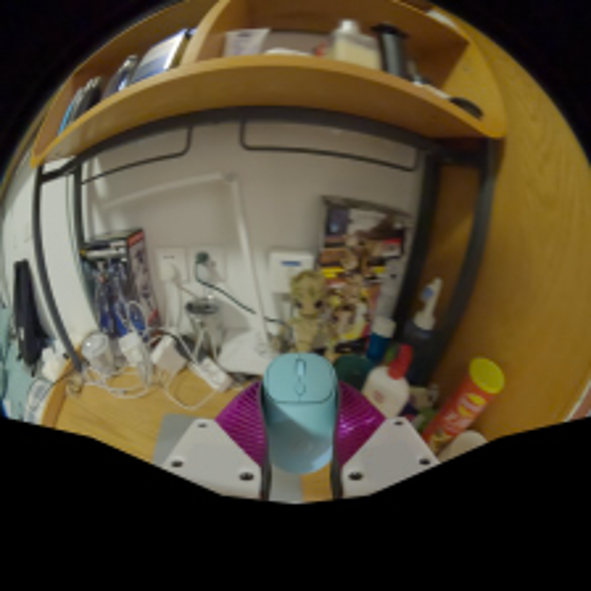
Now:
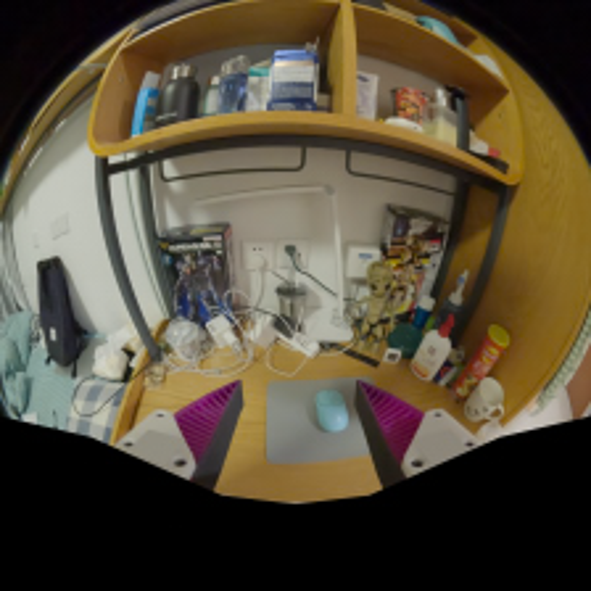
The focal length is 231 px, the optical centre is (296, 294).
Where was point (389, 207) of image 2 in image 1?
[325, 199]
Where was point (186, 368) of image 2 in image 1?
[98, 382]
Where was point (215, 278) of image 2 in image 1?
[124, 289]
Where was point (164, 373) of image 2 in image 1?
[81, 384]
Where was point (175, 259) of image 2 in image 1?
[91, 267]
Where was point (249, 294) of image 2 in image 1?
[168, 310]
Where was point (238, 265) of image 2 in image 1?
[154, 276]
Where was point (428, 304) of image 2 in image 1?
[386, 329]
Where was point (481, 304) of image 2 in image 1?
[462, 327]
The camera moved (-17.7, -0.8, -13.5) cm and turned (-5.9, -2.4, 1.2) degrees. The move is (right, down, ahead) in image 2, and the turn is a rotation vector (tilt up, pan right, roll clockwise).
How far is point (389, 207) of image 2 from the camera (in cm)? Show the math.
Match in image 1: (325, 199)
Lens distortion: too large to triangulate
Estimated depth ≈ 54.8 cm
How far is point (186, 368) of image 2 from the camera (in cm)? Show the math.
Match in image 1: (98, 382)
Lens distortion: too large to triangulate
Estimated depth ≈ 54.7 cm
